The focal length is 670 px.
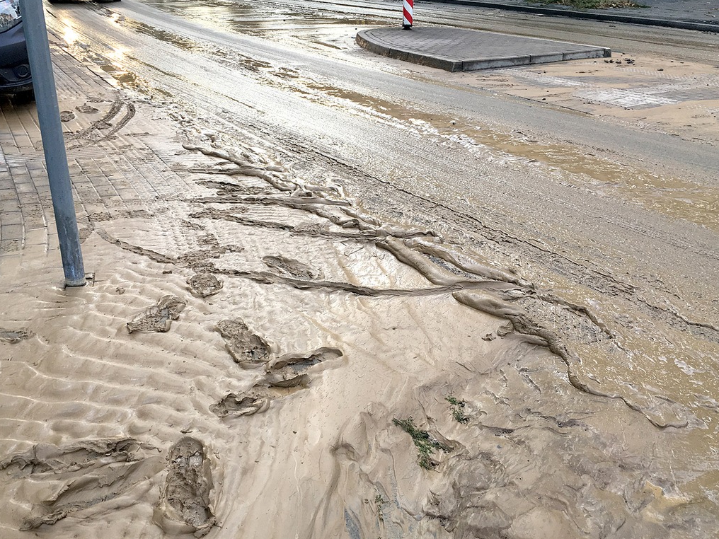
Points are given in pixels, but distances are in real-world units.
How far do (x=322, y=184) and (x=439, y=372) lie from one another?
98.7 inches

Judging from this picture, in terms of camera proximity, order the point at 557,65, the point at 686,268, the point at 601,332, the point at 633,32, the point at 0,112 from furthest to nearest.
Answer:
the point at 633,32, the point at 557,65, the point at 0,112, the point at 686,268, the point at 601,332

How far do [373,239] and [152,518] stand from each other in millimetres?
2401

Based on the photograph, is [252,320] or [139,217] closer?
[252,320]

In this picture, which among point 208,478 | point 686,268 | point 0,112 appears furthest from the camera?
point 0,112

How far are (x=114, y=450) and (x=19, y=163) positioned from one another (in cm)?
413

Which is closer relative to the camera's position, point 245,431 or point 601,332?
point 245,431

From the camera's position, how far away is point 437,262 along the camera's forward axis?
12.9 ft

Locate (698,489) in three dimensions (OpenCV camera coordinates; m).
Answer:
(1.15, 0.75, 2.31)

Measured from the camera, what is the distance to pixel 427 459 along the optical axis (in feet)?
8.06

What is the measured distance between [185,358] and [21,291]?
1.18 metres

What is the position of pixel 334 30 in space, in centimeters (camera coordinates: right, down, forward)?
(-56, -531, 1464)

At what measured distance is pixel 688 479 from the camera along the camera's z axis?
2.35m

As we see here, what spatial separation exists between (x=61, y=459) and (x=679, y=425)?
90.9 inches

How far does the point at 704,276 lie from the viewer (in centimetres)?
369

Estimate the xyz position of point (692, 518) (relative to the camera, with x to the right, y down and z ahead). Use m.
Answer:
(1.08, 0.81, 2.20)

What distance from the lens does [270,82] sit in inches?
353

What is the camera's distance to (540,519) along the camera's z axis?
2.20m

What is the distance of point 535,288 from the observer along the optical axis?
359 cm

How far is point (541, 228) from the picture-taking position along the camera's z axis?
14.3 ft

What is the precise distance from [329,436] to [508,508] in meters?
0.70

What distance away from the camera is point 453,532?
7.11 feet

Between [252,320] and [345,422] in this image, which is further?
[252,320]
